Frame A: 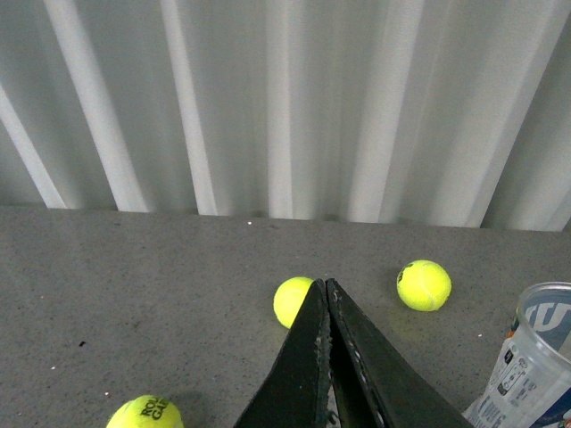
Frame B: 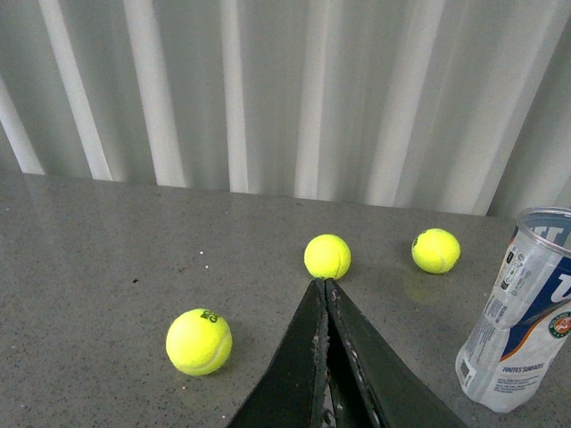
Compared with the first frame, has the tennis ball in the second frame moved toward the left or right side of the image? left
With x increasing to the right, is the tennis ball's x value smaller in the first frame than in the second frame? no
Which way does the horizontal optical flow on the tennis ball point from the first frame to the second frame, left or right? left
